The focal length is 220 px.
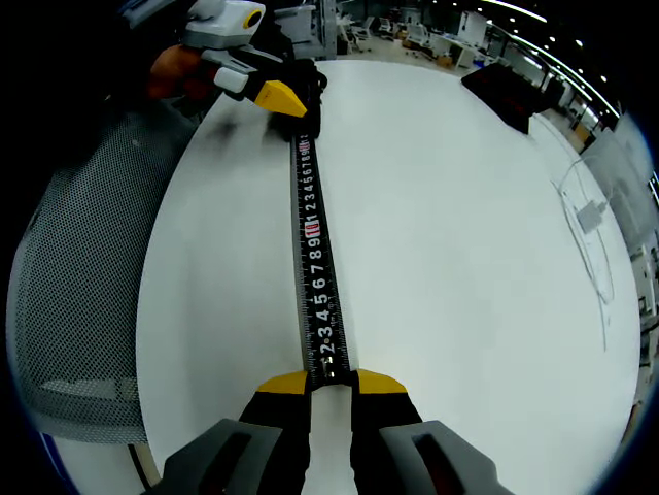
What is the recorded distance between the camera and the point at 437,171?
0.178m

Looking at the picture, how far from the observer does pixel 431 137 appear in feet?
0.651

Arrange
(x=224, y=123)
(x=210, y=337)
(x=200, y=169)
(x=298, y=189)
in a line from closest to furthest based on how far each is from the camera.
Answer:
(x=210, y=337), (x=298, y=189), (x=200, y=169), (x=224, y=123)

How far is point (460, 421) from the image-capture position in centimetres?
10.1

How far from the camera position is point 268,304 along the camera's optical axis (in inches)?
5.46

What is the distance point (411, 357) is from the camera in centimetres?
12.3

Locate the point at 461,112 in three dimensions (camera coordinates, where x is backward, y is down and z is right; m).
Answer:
(-0.226, -0.222, 0.195)

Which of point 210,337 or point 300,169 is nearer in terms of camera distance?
point 210,337

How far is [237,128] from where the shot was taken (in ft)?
0.719

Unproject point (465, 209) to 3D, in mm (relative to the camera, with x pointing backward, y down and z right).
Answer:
(-162, -45, 118)

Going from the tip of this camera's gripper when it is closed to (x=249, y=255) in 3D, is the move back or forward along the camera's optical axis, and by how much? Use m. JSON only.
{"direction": "forward", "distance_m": 0.027}

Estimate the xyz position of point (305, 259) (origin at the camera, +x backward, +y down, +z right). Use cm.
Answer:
(-13.2, -0.1, -1.6)

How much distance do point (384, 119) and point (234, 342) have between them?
26.8 centimetres

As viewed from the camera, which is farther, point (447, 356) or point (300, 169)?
point (300, 169)

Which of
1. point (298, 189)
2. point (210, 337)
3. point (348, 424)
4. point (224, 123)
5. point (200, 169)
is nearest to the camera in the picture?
point (348, 424)

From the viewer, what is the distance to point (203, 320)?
135 mm

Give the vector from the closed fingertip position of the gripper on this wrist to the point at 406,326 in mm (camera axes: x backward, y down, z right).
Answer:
(-5, -20, 44)

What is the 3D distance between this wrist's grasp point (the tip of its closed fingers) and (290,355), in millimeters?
30

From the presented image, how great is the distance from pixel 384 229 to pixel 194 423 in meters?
0.207

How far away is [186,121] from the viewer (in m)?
0.238

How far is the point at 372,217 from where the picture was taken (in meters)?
0.161

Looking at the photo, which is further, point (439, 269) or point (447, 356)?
point (439, 269)

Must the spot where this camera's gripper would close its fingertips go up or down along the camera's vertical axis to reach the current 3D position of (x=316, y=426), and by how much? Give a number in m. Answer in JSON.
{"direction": "down", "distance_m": 0.040}

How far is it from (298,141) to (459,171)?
16.2cm

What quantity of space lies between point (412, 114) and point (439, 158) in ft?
0.280

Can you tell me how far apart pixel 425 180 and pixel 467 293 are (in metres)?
0.104

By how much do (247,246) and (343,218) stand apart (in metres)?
0.075
